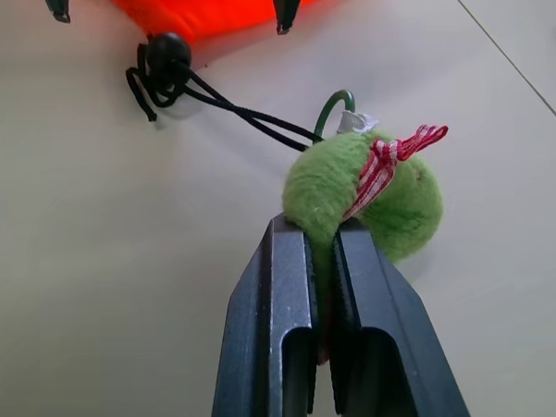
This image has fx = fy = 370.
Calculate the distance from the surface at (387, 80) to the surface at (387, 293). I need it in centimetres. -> 16.1
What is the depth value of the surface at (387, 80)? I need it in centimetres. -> 19.6
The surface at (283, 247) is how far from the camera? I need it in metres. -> 0.074
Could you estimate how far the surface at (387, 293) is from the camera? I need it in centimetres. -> 6.5
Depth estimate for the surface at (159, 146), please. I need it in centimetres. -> 14.0
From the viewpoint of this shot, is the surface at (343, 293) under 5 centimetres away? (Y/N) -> N
